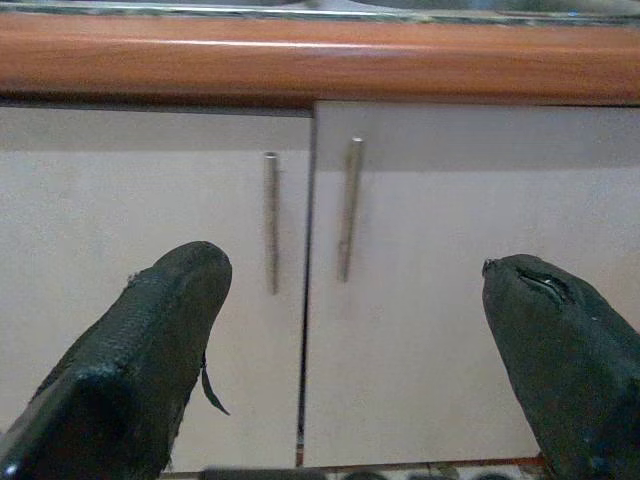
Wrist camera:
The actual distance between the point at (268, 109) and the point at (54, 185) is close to 18.5 centimeters.
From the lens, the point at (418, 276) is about 41.6 centimeters away.
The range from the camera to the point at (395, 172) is 33.5 centimeters.
